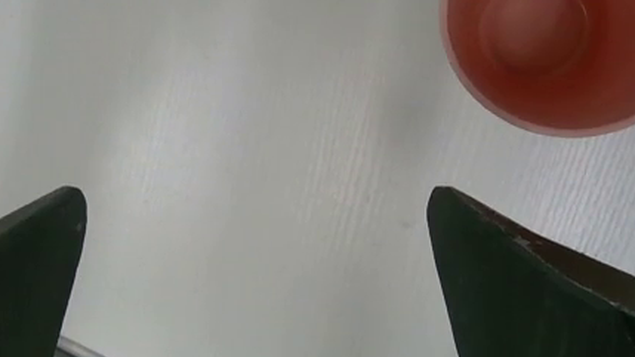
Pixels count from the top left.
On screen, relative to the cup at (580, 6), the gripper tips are lower.
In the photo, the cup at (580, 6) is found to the right of the gripper.
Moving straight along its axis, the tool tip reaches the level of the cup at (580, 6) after 16 cm.
